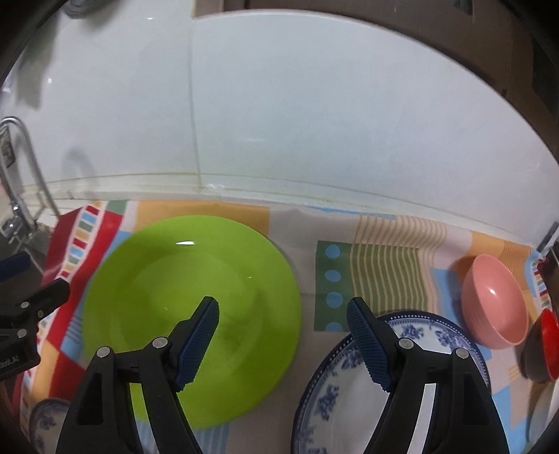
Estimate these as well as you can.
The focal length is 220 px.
- Order point x=233, y=87 and point x=403, y=256 by distance to the camera: which is closest? Answer in a sentence.
- Point x=233, y=87 is nearer the lens.
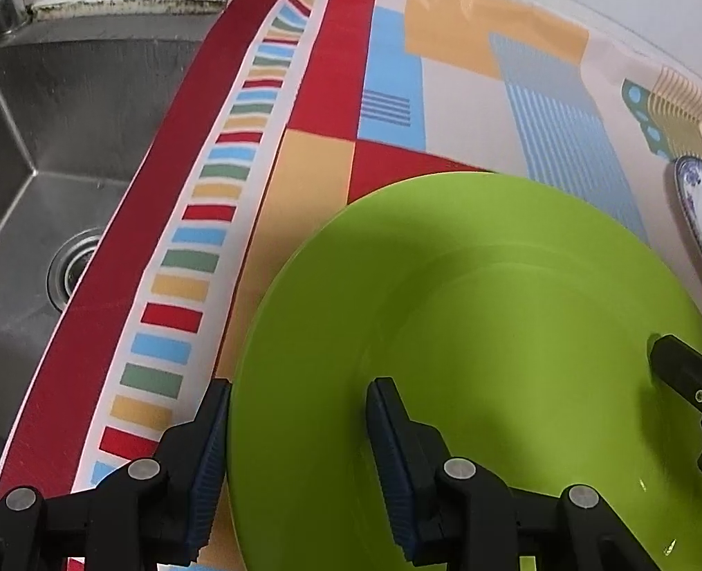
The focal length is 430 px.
- Order point x=403, y=443 and point x=301, y=237 by distance to the camera: which is closest? Answer in a sentence.
- Point x=403, y=443 is nearer the lens.
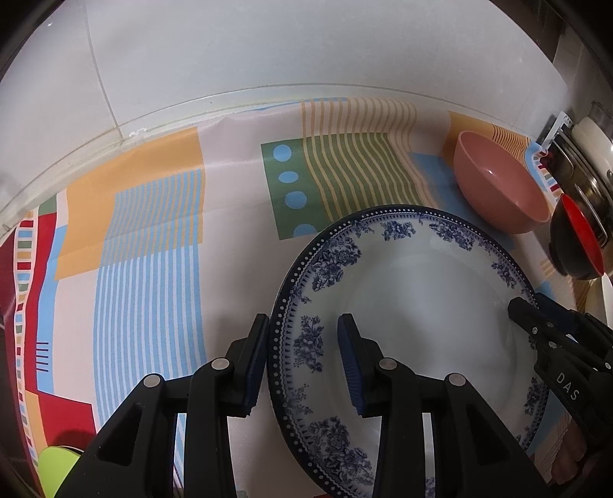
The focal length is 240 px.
- Order point x=271, y=387 and point x=221, y=309 by distance to the camera: which is closest? Answer in a sentence.
- Point x=271, y=387 is nearer the lens.
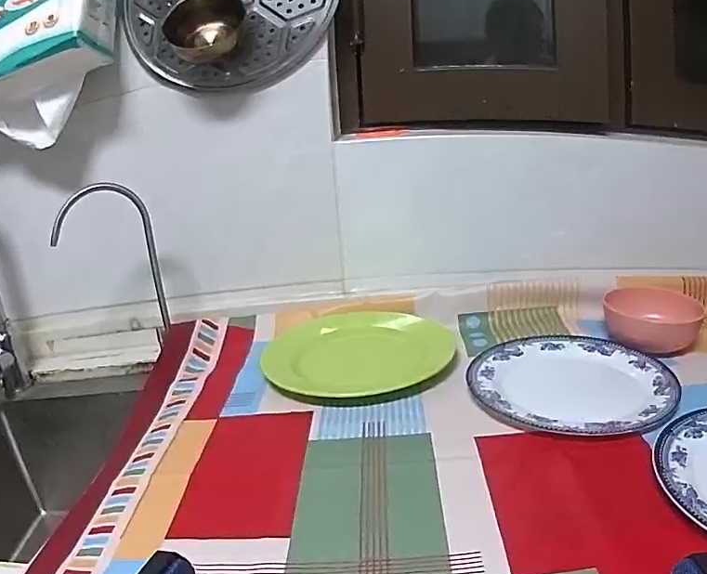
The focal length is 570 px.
- Order point x=302, y=515 and point x=309, y=43 by distance to the camera: which is closest? Answer in a sentence.
- Point x=302, y=515 is nearer the lens.
